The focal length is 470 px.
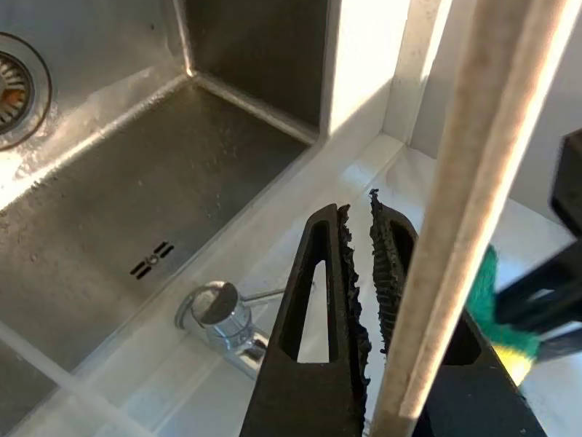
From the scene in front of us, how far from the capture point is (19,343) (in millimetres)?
303

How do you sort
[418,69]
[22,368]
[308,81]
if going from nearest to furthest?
[22,368] < [308,81] < [418,69]

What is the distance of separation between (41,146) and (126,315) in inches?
8.41

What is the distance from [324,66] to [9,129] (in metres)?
0.331

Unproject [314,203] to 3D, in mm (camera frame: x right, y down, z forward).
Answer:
(33, -21, 652)

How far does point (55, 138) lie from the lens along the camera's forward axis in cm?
52.9

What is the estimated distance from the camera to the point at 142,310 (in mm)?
459

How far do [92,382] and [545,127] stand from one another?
609 millimetres

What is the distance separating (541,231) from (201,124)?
1.647ft

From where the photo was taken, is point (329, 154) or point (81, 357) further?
point (329, 154)

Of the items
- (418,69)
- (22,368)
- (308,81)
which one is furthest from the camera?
(418,69)

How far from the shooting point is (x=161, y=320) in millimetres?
475

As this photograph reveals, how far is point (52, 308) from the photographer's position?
0.454m

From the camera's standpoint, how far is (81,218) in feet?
1.680

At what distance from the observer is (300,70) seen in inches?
21.33

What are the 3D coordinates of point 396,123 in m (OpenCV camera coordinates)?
(0.168, -0.151, 0.740)

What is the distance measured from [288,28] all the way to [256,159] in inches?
6.02

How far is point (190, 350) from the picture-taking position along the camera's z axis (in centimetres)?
52.2

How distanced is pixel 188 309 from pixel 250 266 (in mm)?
113

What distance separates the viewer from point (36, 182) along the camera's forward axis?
52.9 centimetres

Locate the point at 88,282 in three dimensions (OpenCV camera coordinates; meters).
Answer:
(-0.201, 0.064, 0.472)

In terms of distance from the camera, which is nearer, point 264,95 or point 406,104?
point 264,95

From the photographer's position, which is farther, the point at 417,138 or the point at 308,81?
the point at 417,138
